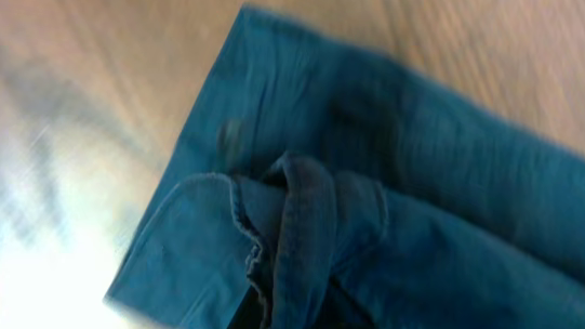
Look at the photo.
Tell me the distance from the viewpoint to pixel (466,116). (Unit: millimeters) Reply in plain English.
From where the picture was taken, pixel (466,116) is about 277 millimeters away.
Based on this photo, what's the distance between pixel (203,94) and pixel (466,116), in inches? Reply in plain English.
Straight-line distance, pixel (203,94) to pixel (466,116): 8 inches.
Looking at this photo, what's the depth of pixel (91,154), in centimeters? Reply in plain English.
The range from the camera to pixel (91,154) is 20 centimeters.
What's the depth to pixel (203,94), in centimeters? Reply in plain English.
Looking through the camera, pixel (203,94) is about 22 centimeters away.
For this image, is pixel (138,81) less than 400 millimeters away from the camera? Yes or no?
yes
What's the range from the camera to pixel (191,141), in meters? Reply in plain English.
The estimated depth of pixel (191,141) from the camera is 0.22 meters.
